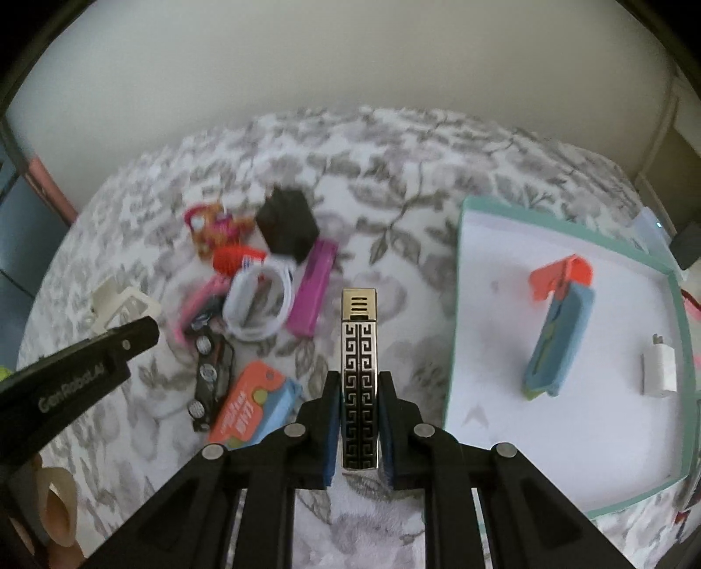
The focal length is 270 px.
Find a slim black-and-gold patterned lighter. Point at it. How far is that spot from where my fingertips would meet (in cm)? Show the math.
Where the fingertips would meet: pixel (357, 382), depth ≈ 12.9 cm
Slim black-and-gold patterned lighter: pixel (359, 372), depth ≈ 10.2 cm
Forward = object depth − fingertip depth = 10.2 − 12.9 = -2.7 cm
Right of the fingertips ≈ 0.1 cm
Down from the fingertips ≈ -1.2 cm
Total distance = √(forward² + right² + down²) = √((-2.7)² + 0.1² + (-1.2)²) = 3.0 cm
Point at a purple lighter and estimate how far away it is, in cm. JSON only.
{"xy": [313, 289], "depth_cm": 19.5}
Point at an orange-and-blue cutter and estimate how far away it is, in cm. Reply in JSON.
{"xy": [557, 333], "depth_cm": 12.1}
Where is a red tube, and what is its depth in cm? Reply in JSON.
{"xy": [237, 258], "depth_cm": 20.1}
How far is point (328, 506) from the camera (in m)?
0.135
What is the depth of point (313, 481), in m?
0.063
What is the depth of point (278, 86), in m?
0.351
